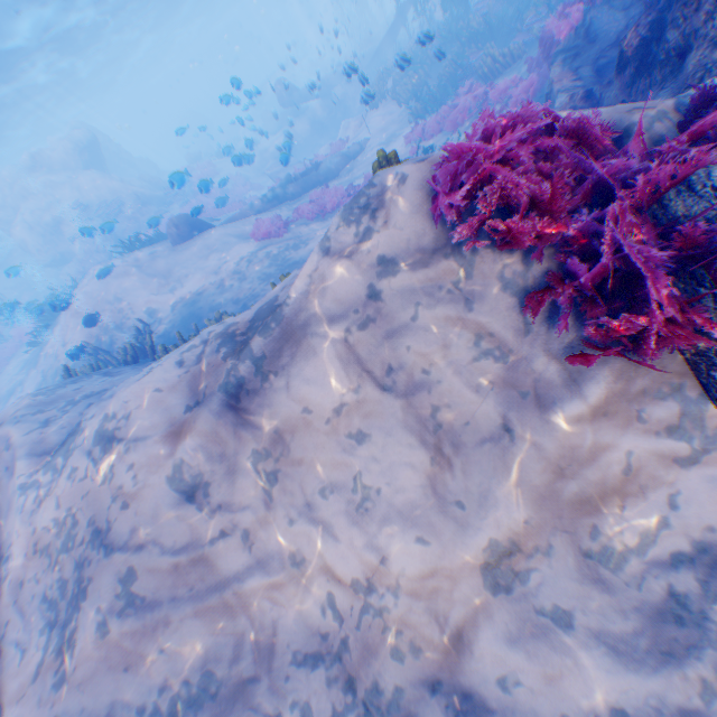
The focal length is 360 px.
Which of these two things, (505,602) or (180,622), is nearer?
(505,602)

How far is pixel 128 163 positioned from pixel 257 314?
41.0 m

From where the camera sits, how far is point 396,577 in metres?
3.13

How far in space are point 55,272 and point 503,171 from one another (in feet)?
121

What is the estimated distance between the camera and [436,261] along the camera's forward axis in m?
3.55

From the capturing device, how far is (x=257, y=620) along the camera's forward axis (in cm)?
345

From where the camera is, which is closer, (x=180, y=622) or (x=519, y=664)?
(x=519, y=664)

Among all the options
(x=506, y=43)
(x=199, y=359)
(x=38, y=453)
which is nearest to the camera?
(x=199, y=359)

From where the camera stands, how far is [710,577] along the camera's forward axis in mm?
2520

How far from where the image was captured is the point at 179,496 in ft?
12.7

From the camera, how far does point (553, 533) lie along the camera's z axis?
9.53 ft

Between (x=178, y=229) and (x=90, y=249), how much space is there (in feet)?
39.5

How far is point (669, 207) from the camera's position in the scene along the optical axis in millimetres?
2824

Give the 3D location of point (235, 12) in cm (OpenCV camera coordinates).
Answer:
(-2235, -6297, 6531)

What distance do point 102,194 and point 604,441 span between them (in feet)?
103

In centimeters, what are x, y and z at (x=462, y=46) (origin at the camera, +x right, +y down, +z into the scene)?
(436, -1312, 1507)

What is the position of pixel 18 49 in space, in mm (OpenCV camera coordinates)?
(-20895, -18968, 22031)

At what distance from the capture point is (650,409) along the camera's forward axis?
115 inches

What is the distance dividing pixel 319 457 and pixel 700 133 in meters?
4.12

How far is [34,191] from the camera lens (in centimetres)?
2491

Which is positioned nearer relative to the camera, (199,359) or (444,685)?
(444,685)

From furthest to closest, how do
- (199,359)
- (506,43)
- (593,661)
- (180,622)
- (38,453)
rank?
(506,43)
(38,453)
(199,359)
(180,622)
(593,661)

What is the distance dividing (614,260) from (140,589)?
17.4ft
